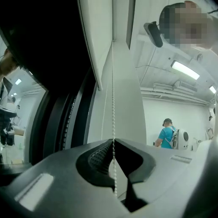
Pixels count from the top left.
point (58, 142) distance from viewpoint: 0.15 m
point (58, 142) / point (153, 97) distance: 2.55 m
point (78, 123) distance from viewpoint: 0.22 m
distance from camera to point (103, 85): 0.33 m
